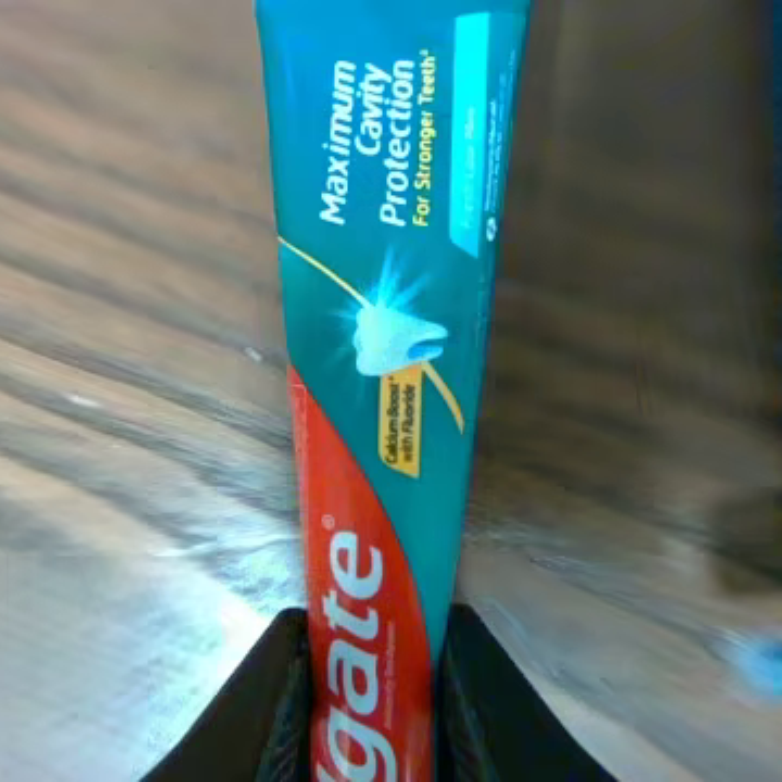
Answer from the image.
How far must the end effector move forward until its tips are level with the toothpaste in meters?
Answer:
0.005 m.
Exercise: find the lateral displacement from the fingertips to the toothpaste. Measure in meters.
Answer:
0.003 m right.
